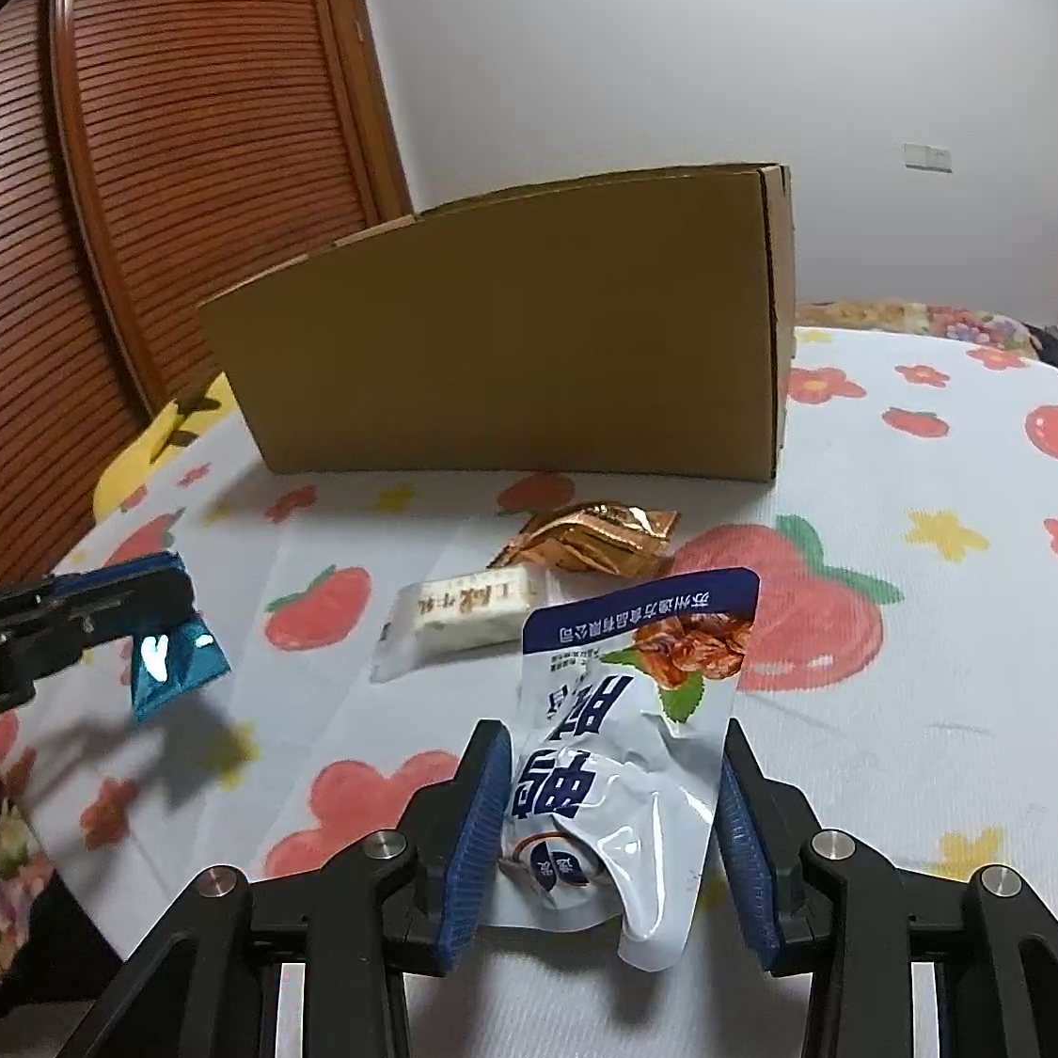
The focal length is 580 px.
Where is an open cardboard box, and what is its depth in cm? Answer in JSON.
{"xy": [518, 340], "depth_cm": 21.1}
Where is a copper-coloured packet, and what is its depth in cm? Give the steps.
Position in the image: (593, 538)
Edges: (582, 572), (588, 503)
Apparent size = √((588 − 582)² + (572 − 503)²) = 69 px
Physical size ≈ 2.3 cm
Distance from the camera = focal length × physical size ÷ apparent size = 580 × 2.3 ÷ 69 = 19.3 cm
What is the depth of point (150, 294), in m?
0.616
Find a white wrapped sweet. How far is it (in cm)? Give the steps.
Position in the image: (471, 608)
Edges: (452, 576), (471, 653)
Apparent size = √((471 − 452)² + (653 − 576)²) = 79 px
Physical size ≈ 2.5 cm
Distance from the camera = focal length × physical size ÷ apparent size = 580 × 2.5 ÷ 79 = 18.4 cm
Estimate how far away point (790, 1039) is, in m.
0.084
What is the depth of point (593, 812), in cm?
9.9
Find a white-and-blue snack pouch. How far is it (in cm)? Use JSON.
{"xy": [631, 679], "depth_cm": 11.8}
